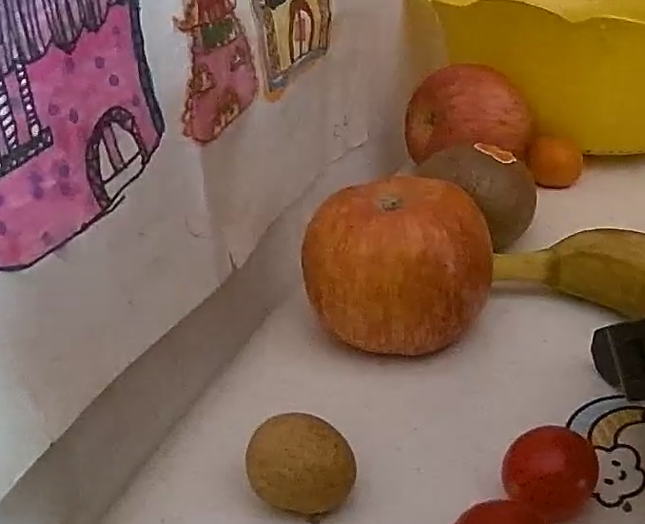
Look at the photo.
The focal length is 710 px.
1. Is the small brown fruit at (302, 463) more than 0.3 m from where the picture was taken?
No.
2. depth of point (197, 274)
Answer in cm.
21.9 cm.
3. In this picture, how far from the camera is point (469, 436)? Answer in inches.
8.0 in.
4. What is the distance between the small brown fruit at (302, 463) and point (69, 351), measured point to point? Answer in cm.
6.5 cm.
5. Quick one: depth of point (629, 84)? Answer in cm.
35.7 cm.
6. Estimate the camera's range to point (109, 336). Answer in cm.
18.1 cm.
